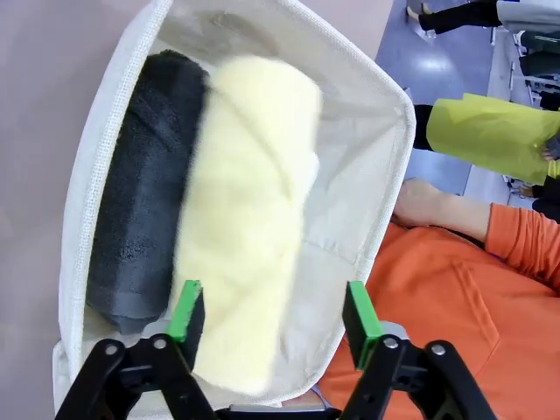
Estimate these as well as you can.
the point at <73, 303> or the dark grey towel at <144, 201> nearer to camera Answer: the point at <73, 303>
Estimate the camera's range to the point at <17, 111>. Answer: roughly 7.1in
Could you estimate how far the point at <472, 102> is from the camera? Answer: roughly 52.1in
